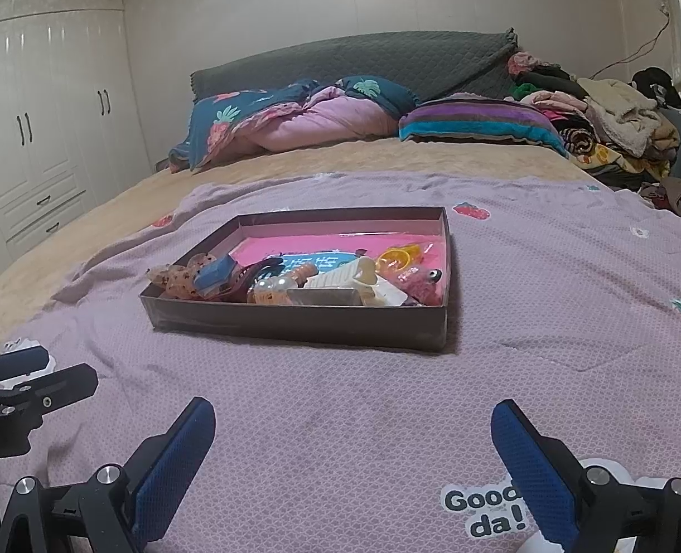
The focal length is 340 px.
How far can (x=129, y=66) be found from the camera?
216.3 centimetres

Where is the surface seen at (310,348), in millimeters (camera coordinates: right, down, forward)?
(-24, 57, 268)

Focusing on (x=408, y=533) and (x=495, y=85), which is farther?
(x=495, y=85)

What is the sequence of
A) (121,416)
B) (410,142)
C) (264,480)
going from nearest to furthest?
(264,480), (121,416), (410,142)

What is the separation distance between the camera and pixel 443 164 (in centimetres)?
81.9

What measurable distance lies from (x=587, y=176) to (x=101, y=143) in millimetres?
2998

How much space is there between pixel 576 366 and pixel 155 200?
1.19 meters

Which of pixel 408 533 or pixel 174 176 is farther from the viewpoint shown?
pixel 174 176

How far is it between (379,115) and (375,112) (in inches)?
0.78

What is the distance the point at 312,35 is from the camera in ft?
6.31

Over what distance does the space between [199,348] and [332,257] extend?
186 mm

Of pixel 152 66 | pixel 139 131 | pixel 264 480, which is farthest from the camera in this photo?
pixel 139 131

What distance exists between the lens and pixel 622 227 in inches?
15.29

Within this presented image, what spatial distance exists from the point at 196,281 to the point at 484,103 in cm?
121.9

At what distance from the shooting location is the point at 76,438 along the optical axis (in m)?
0.20

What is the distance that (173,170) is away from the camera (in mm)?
1560

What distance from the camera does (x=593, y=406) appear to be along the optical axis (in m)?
0.17

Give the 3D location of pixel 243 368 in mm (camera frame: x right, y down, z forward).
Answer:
(-78, 73, 259)

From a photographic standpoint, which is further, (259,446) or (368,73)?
(368,73)

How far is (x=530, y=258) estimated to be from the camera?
1.108 feet

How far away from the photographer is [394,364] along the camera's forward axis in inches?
9.48

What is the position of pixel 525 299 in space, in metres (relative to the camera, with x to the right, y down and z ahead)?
(0.169, 0.018, 0.281)

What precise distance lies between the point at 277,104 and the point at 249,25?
137.6 cm
